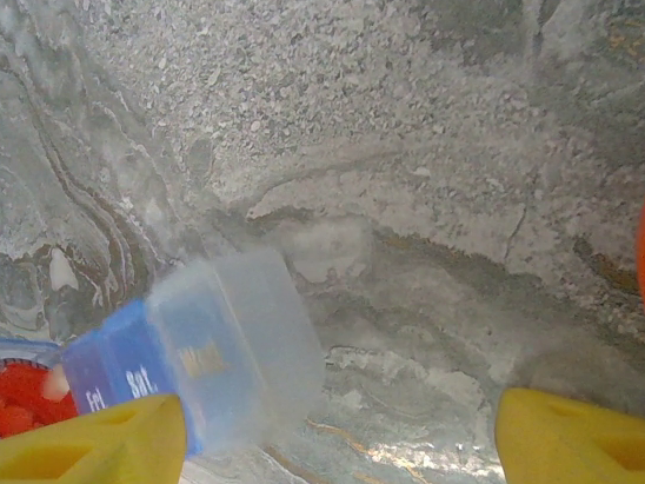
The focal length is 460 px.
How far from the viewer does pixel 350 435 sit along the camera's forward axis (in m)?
0.117

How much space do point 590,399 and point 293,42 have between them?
0.329 feet

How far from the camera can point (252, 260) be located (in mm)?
128

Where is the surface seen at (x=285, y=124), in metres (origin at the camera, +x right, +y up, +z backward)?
(-0.009, 0.030, -0.116)

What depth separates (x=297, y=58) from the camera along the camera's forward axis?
0.365ft

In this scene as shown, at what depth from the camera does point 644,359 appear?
0.256 feet

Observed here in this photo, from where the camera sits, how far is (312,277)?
11.7cm

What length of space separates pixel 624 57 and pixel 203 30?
0.103m

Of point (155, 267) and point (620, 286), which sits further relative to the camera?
point (155, 267)

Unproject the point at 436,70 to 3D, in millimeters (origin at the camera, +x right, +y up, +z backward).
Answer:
(23, 35, -92)

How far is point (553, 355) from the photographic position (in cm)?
8.7

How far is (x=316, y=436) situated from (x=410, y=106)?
88mm

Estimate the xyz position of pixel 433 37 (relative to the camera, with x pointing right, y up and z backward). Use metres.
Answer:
(0.022, 0.041, -0.092)

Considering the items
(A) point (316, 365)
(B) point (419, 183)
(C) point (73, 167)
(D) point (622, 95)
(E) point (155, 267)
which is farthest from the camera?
(C) point (73, 167)

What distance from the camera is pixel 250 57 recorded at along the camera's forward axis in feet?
0.392

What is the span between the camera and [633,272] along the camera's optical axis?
0.253 ft

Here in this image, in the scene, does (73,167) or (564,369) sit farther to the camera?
(73,167)

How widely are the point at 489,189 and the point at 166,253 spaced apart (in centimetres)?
10.4

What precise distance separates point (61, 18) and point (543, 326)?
0.186m

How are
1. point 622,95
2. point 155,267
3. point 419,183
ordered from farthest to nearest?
point 155,267
point 419,183
point 622,95

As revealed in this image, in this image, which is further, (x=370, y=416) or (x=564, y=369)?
(x=370, y=416)

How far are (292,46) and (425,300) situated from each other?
0.224 ft

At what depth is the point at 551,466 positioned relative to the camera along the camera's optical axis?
0.072m
